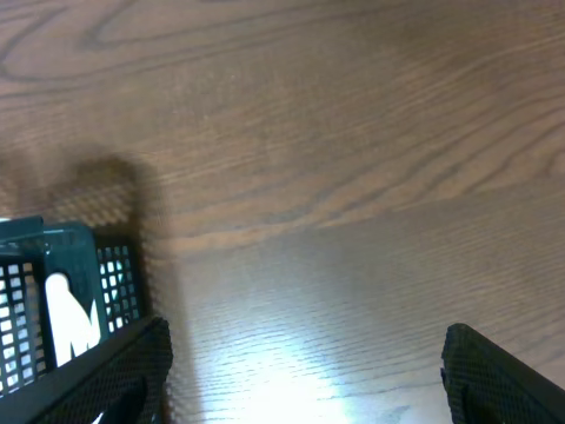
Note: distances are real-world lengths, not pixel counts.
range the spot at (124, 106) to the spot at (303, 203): 21 cm
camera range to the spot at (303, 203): 37 cm
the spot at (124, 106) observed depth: 40 cm
